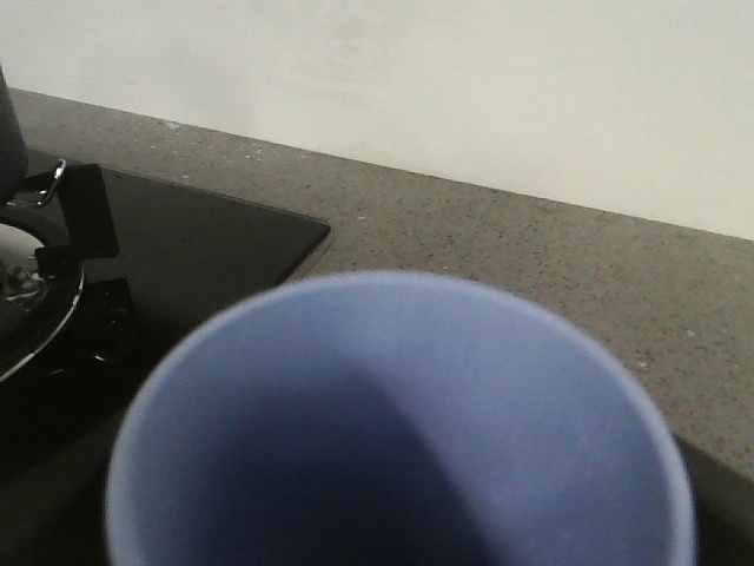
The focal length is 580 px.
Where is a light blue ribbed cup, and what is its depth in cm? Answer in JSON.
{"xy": [381, 418], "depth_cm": 10.6}
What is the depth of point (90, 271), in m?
0.308
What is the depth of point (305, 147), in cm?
45.7
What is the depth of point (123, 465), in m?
0.069
